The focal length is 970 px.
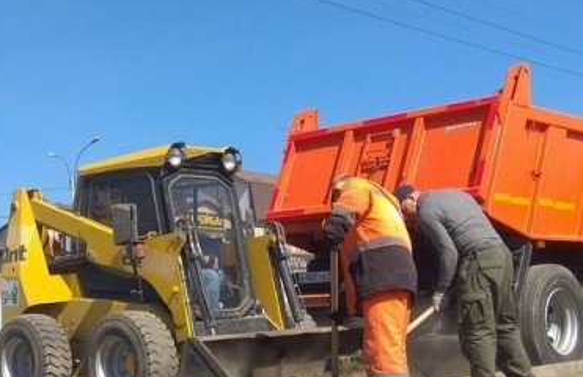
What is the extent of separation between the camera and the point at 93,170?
28.6ft

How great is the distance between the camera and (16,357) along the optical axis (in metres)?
8.60

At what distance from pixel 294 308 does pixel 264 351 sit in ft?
3.47

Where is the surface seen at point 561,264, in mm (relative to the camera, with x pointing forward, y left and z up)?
(10520, -2856, -808)

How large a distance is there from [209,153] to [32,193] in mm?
1935

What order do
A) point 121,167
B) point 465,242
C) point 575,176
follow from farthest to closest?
point 575,176 > point 121,167 > point 465,242

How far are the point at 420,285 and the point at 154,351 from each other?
2.74 m

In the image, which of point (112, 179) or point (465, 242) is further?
point (112, 179)

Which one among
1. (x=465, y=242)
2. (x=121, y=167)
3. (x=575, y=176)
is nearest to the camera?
(x=465, y=242)

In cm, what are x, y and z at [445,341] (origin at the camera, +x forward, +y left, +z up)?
(803, -125, -125)

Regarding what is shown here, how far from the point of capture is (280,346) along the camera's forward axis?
24.4 feet

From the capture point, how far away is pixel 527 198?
30.4 feet

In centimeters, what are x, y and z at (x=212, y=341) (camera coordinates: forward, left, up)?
(697, 57, -111)

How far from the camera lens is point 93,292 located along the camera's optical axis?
28.1 feet

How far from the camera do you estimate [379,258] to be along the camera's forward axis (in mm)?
6055

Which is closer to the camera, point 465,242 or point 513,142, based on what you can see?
point 465,242

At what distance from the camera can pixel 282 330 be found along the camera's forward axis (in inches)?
310

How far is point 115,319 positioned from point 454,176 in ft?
11.3

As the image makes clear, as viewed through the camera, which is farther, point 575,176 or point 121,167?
point 575,176

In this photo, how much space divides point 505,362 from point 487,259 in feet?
2.46

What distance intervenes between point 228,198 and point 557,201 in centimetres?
334

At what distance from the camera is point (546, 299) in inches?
367

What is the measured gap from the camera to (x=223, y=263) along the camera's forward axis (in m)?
8.27
